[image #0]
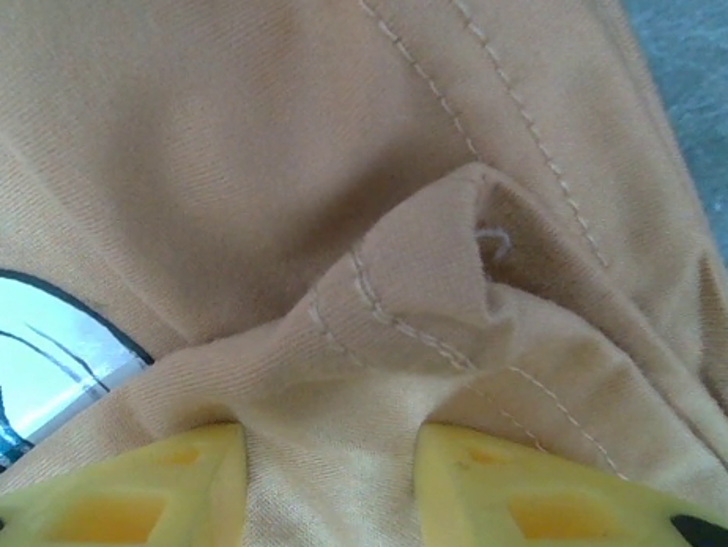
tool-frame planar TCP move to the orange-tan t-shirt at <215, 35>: left by 1.4 centimetres, up by 6.0 centimetres
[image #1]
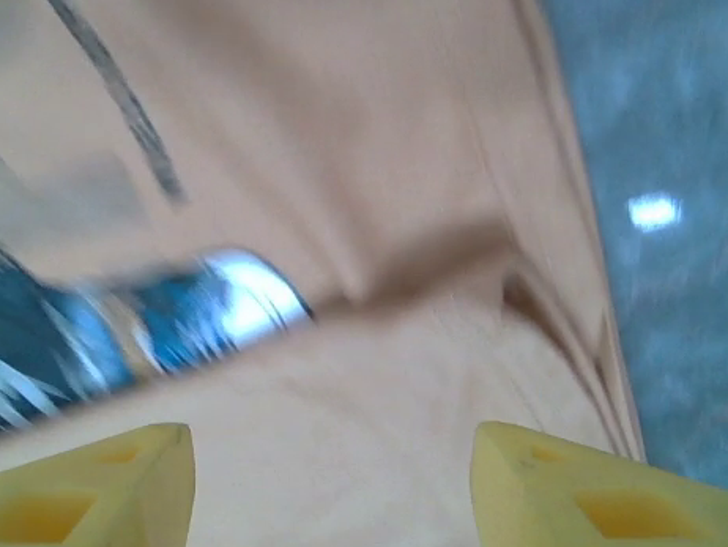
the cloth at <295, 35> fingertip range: 9.1 centimetres
